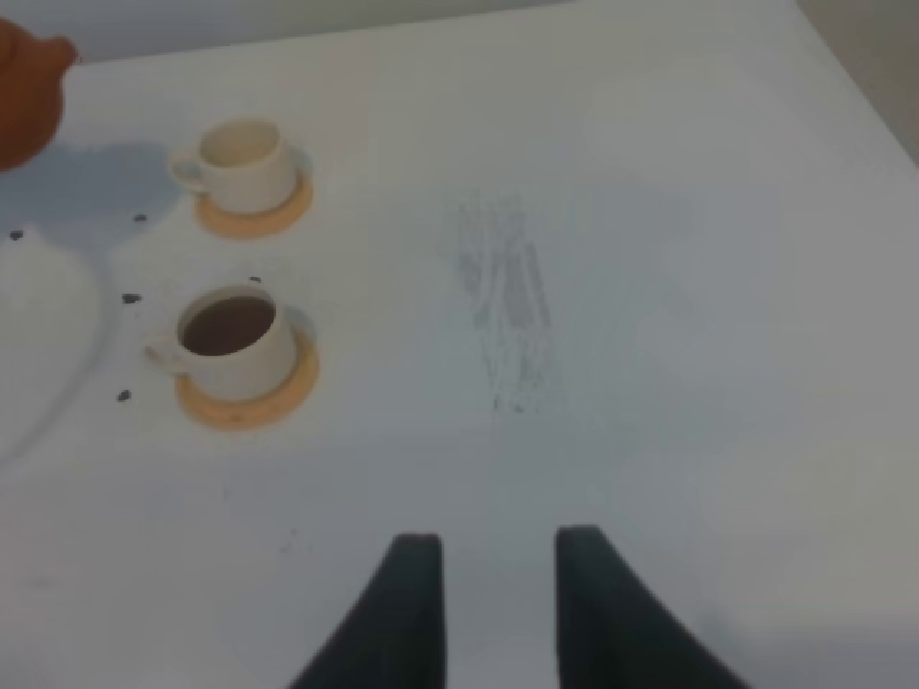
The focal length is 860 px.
Question: How much is the width of the cup seen at x=240, y=164 (cm)?
Answer: 5.5cm

Question: Find the depth of the handle seen at x=183, y=158. (Unit: cm)
Answer: 51.0cm

Question: What's the camera depth reading for the cup seen at x=240, y=164 (cm)?
Answer: 52.1cm

